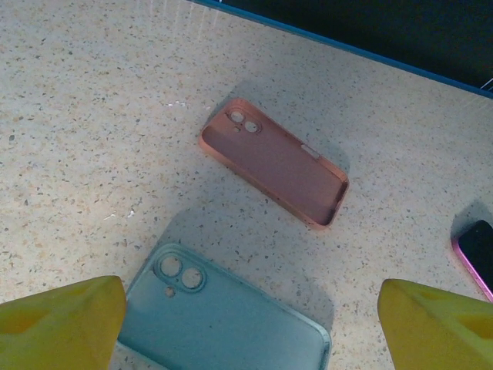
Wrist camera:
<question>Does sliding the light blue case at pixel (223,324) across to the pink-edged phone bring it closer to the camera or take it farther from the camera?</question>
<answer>farther</answer>
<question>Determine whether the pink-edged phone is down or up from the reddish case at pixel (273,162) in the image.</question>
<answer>down</answer>
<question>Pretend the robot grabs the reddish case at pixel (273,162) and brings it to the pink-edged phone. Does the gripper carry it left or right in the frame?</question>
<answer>right</answer>
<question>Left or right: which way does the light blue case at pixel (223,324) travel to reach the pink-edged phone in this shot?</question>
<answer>right</answer>
